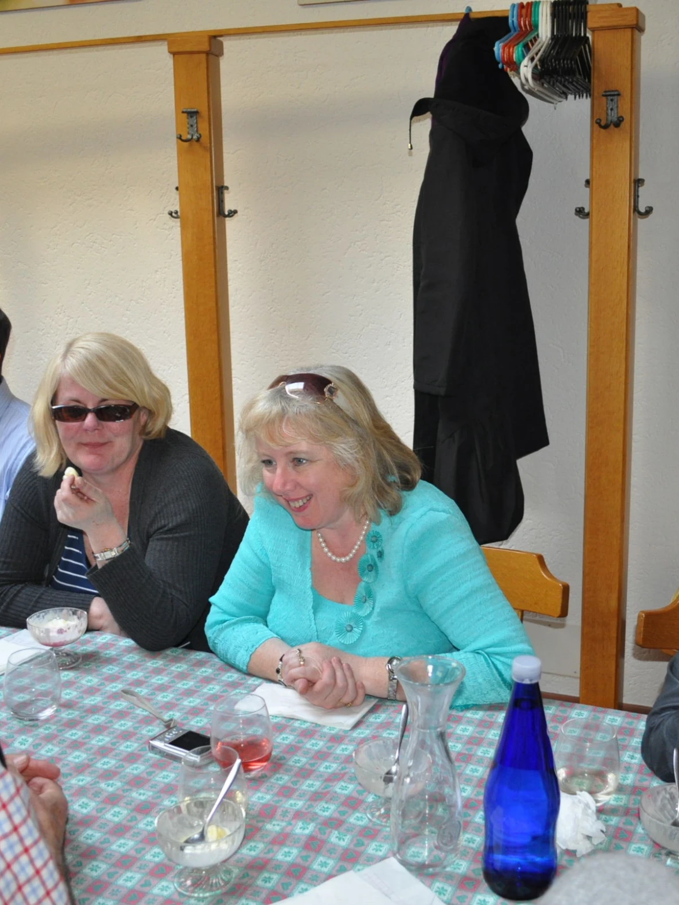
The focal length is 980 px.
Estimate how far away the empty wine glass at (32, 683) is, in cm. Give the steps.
Opposite edges: (32, 648), (32, 720)
True span parallel to the image plane ~ 12.5 cm
Span in pixels = 720 - 648 = 72 px
Distance from the camera = focal length * true span / span in pixels = 980 * 12.5 / 72 = 170.1 cm
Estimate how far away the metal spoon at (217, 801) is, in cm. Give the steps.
Opposite edges: (240, 759), (188, 844)
True span parallel to the image plane ~ 12.9 cm
Span in pixels = sqrt((240 - 188)**2 + (844 - 759)**2) = 100 px
Distance from the camera = focal length * true span / span in pixels = 980 * 12.9 / 100 = 126.4 cm
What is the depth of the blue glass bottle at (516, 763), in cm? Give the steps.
Opposite edges: (526, 655), (519, 900)
True span parallel to the image plane ~ 30.7 cm
Span in pixels = sqrt((526 - 519)**2 + (900 - 655)**2) = 245 px
Distance from the camera = focal length * true span / span in pixels = 980 * 30.7 / 245 = 122.8 cm
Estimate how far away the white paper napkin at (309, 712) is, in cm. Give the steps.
Opposite edges: (254, 691), (370, 708)
True span parallel to the image plane ~ 20.5 cm
Span in pixels = sqrt((370 - 254)**2 + (708 - 691)**2) = 117 px
Distance from the camera = focal length * true span / span in pixels = 980 * 20.5 / 117 = 171.7 cm
